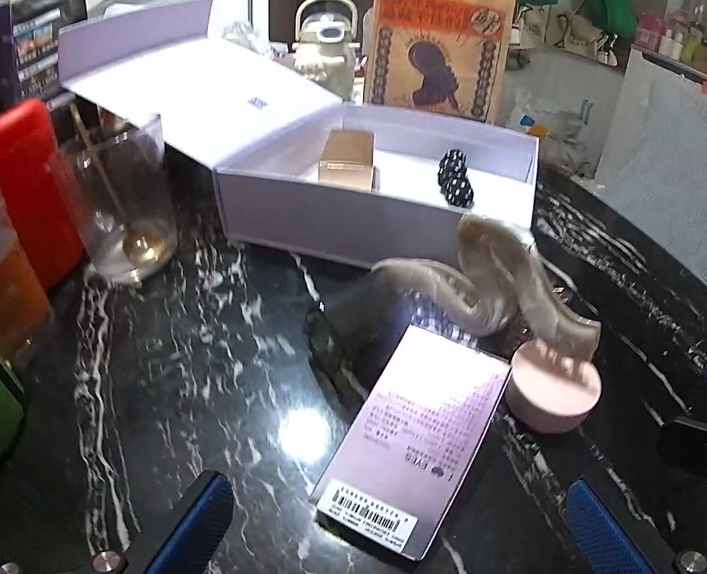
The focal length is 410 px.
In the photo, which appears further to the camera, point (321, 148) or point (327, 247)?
point (321, 148)

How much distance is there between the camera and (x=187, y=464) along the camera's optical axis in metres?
0.17

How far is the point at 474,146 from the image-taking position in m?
0.41

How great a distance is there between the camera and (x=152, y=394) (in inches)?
7.76

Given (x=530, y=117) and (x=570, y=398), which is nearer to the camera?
(x=570, y=398)

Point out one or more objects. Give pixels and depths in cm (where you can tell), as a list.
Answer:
- glass (124, 201)
- red canister (24, 189)
- brown paper bag (440, 43): 38.7 cm
- purple carton (414, 439): 14.9 cm
- gold box (346, 156): 33.2 cm
- open lavender box (371, 215): 25.5 cm

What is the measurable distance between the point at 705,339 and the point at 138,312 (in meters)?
0.42

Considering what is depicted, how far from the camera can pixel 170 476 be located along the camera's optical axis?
0.527ft

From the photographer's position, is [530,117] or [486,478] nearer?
[486,478]

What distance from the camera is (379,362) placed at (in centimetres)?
21.5

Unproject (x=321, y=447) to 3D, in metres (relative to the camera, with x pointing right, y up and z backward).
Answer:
(-0.016, -0.073, -0.175)

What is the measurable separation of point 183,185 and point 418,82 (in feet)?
0.92

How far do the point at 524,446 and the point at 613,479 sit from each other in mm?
52

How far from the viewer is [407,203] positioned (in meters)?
0.24

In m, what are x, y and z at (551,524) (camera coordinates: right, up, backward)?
(0.086, -0.102, -0.139)

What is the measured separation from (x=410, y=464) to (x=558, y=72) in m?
2.60

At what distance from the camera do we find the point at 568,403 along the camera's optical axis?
0.544 ft

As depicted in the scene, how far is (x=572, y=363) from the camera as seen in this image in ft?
0.60
